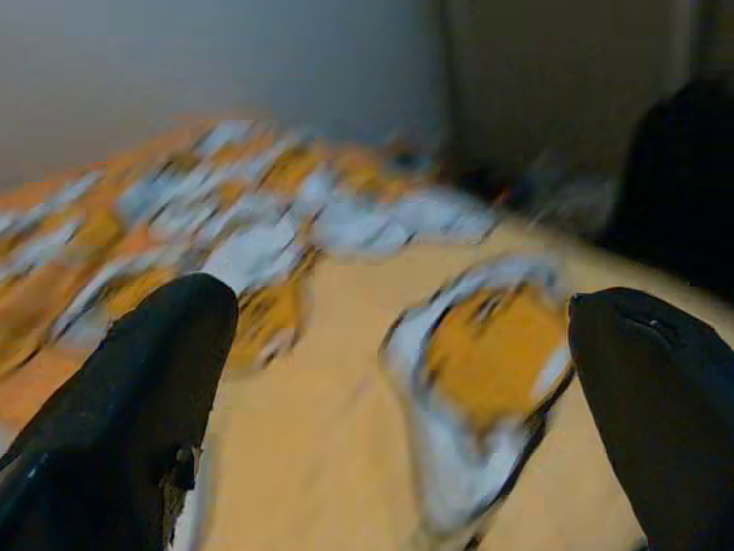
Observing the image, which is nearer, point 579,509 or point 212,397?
point 212,397

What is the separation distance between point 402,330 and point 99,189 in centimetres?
77.6

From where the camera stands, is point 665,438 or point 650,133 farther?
point 650,133

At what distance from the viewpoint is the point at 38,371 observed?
50.3cm

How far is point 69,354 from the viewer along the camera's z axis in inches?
20.35

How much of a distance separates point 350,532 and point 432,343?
0.481ft

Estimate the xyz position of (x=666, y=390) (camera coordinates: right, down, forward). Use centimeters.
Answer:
(4.1, 1.6, 7.4)

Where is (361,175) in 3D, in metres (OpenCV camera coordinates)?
(-0.008, -0.134, 0.716)

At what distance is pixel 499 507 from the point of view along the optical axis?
29.6 cm

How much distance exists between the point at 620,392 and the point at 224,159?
915mm

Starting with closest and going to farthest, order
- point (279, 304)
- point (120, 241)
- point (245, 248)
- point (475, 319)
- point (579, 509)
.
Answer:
point (579, 509)
point (475, 319)
point (279, 304)
point (245, 248)
point (120, 241)

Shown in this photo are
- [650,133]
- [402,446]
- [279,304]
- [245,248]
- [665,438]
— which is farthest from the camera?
[650,133]

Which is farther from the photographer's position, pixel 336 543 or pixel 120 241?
pixel 120 241

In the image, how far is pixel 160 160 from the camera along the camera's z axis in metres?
1.014

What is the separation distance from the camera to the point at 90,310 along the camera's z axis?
0.582 m

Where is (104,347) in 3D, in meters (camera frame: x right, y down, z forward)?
(-0.036, 0.010, 0.073)

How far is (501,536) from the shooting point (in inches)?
11.23

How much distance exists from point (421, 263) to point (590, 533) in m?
0.262

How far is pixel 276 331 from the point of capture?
461mm

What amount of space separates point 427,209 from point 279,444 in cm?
31.8

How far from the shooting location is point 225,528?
1.048ft

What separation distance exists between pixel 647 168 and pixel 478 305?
0.595 meters

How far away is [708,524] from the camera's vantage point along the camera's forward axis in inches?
2.68
